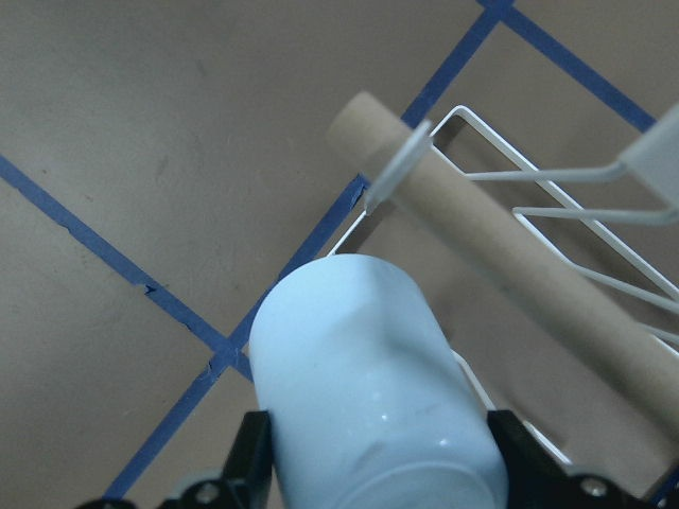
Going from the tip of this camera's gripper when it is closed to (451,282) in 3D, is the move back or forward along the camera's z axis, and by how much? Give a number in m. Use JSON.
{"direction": "forward", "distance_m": 0.109}

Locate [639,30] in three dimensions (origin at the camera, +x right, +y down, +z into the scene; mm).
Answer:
(157, -119, 259)

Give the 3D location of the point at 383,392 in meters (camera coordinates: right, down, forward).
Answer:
(0.011, 0.037, 0.133)

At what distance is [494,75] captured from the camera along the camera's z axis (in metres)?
0.264

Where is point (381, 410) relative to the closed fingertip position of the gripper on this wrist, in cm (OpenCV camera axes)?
(-0.1, -1.7, -3.1)

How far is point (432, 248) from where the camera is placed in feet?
0.882

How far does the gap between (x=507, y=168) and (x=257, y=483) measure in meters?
0.205

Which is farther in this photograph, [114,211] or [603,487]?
[114,211]

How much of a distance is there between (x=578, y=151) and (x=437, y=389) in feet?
0.610

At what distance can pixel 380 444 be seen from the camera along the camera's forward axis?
0.405 ft

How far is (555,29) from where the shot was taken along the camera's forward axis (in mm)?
262

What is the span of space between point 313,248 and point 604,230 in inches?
6.15

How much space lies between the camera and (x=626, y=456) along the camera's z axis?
268mm

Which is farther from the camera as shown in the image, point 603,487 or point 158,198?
point 158,198

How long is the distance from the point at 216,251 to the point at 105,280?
6.6 cm

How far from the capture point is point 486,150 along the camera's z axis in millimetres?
264

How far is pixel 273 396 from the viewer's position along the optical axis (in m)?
0.153

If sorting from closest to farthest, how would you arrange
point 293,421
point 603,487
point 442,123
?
point 603,487 → point 293,421 → point 442,123

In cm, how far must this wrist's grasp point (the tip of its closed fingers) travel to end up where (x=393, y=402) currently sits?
3.5

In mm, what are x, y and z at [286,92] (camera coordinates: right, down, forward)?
(-30, -89, 270)

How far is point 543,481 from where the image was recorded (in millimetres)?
113

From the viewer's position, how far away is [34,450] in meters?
0.286

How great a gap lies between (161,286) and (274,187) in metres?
0.085

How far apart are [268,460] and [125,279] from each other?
6.87 inches

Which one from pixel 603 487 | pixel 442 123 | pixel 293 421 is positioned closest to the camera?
pixel 603 487

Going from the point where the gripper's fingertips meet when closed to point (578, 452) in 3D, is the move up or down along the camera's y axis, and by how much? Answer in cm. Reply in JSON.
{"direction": "down", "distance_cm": 5.0}

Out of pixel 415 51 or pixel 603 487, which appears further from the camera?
pixel 415 51
